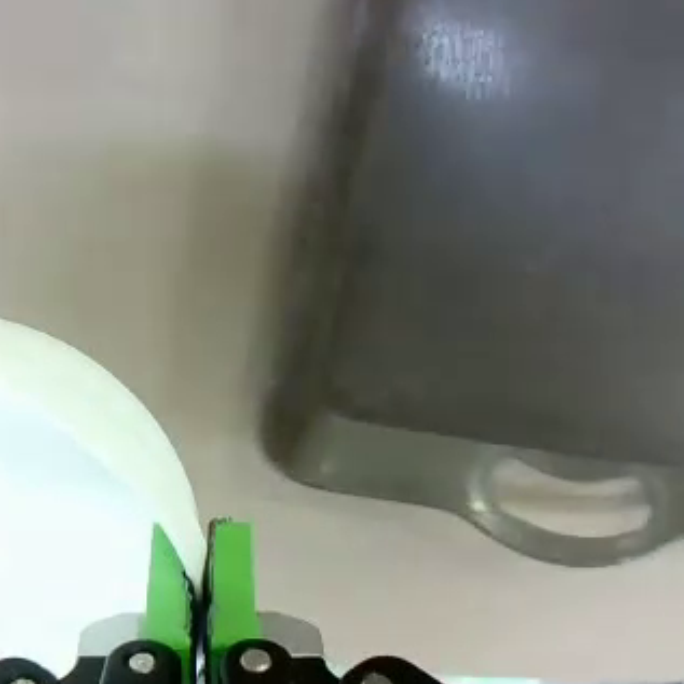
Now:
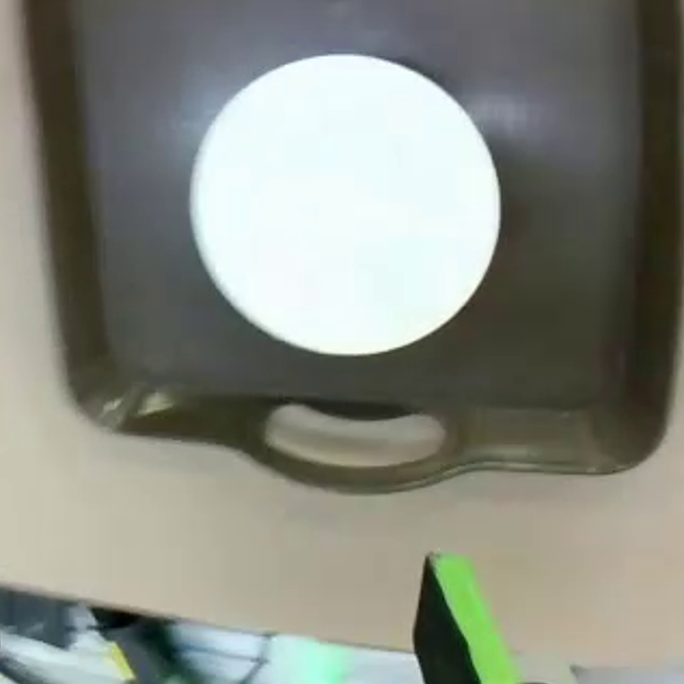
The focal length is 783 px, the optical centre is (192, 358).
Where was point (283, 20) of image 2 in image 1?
[659, 32]
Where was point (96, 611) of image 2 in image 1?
hidden
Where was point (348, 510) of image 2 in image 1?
[519, 557]
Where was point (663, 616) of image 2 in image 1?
out of view
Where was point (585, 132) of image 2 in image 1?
out of view
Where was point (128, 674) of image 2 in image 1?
hidden
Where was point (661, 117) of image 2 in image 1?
out of view
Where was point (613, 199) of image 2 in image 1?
out of view
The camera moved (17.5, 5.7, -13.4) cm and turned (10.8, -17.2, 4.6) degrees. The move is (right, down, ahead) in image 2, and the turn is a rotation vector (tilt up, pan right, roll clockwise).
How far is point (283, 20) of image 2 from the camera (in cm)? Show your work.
In image 1: (659, 32)
Lens distortion: too large to triangulate
Depth ≈ 31.6 cm
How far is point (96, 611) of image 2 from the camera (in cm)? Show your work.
In image 1: hidden, so can't triangulate
Depth ≈ 63.3 cm
